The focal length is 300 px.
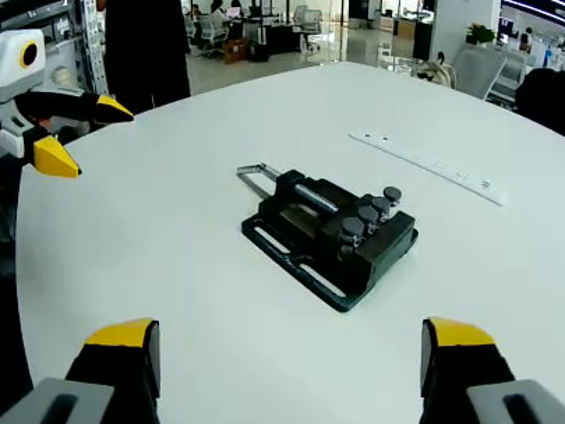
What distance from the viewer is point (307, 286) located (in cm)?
27.1

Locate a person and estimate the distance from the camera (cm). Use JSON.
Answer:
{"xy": [149, 0], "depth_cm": 81.4}

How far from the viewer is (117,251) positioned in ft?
0.99

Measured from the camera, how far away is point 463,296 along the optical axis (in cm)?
24.5

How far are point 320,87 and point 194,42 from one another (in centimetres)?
485.5

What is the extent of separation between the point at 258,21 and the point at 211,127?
446.7 cm

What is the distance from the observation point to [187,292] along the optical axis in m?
0.26

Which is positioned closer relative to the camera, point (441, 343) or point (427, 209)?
point (441, 343)

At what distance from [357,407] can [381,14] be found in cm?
633.6

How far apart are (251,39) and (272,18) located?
673 mm

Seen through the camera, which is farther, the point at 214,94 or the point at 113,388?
the point at 214,94

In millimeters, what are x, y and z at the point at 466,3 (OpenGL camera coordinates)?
(2998, 3294, -3156)

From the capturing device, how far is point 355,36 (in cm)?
480.1

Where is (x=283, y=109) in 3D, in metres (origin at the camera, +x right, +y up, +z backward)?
(0.002, 0.226, -0.623)

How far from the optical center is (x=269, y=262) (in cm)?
29.4

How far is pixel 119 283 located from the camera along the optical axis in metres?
0.27

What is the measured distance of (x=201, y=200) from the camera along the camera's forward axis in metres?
0.38
